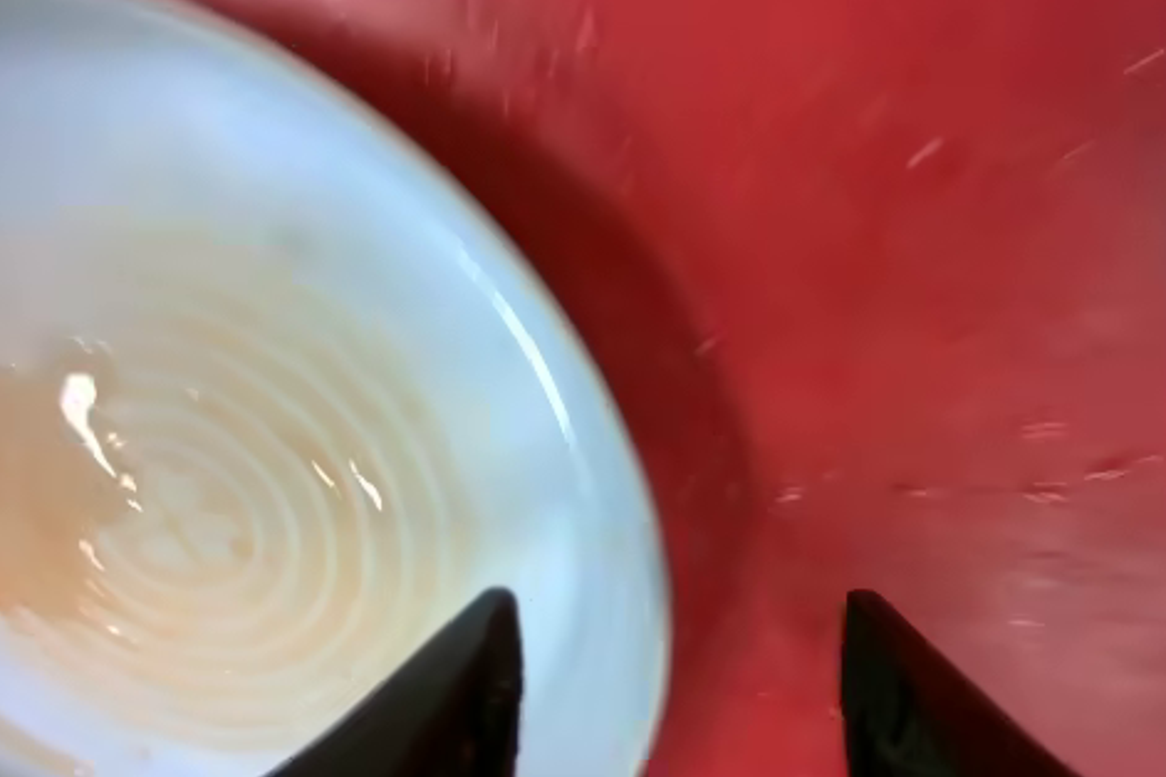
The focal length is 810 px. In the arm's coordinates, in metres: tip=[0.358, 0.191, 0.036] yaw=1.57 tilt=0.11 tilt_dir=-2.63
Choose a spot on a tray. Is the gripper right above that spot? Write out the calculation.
Tray: pixel (1085, 261)
Spot straight below the gripper: (695, 465)
Gap right in the image: about 0.056 m
Gap up in the image: about 0.036 m
Image right, in the arm's axes = (cos(yaw), sin(yaw)) = (cos(1.57), sin(1.57)) = (0.001, 1.000)
Image up, in the arm's axes = (-sin(yaw), cos(yaw)) = (-1.000, 0.001)
Move = gap right * image right + gap up * image up = 0.056 * (0.001, 1.000) + 0.036 * (-1.000, 0.001) = (-0.036, 0.056) m
New position = tip + move = (0.358, 0.191) + (-0.036, 0.056) = (0.322, 0.247) m
Distance to move = sqrt((-0.036)^2 + 0.056^2) = 0.067 m
Lined up (within 0.02 m)? 0.067 >= 0.02, so no
